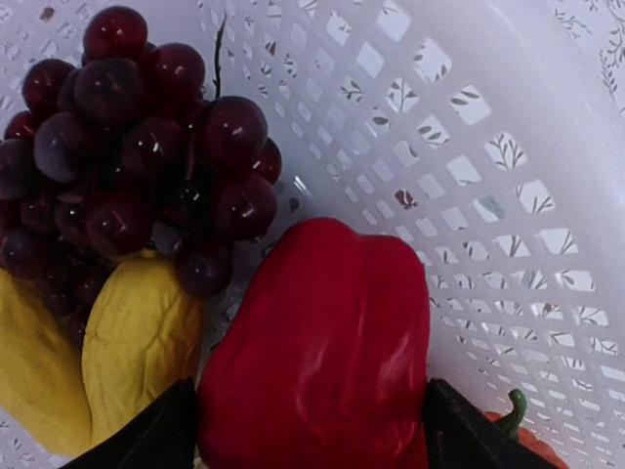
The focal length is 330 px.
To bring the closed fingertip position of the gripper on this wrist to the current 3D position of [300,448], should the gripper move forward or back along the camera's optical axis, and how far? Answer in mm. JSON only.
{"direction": "back", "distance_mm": 23}

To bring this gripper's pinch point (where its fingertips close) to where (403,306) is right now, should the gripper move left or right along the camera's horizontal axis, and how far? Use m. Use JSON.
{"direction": "right", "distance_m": 0.025}

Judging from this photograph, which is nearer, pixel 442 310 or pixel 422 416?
pixel 422 416

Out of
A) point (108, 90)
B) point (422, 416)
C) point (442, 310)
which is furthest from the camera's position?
point (442, 310)

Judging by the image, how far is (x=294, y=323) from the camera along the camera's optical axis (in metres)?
0.079

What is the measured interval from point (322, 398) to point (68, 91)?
0.352ft

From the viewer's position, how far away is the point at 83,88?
67 mm

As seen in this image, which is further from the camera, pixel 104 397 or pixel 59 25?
pixel 59 25

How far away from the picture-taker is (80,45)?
0.140 metres

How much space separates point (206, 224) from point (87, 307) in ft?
0.262

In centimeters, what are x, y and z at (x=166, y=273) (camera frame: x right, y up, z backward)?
(-4.6, -1.4, -10.1)

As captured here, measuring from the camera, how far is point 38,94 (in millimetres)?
76

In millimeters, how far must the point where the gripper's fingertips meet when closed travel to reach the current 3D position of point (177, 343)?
48

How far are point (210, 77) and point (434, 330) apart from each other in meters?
0.157

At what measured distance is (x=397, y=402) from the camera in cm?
7.8

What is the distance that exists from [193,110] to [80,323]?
0.356ft

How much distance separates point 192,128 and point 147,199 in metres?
0.024

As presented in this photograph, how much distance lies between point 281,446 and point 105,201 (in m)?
0.079

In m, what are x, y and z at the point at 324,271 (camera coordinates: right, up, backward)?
(0.004, -0.010, -0.085)

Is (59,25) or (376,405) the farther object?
(59,25)

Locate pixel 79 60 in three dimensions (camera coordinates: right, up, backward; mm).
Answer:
(-130, 96, -141)

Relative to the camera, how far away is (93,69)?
0.067m

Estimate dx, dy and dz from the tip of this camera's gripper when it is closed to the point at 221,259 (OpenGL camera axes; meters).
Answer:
(-0.028, 0.043, -0.008)

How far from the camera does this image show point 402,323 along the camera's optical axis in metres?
0.083

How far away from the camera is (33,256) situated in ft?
0.304

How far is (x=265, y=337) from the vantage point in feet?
0.261

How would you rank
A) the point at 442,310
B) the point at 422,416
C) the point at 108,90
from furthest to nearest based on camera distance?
the point at 442,310
the point at 422,416
the point at 108,90
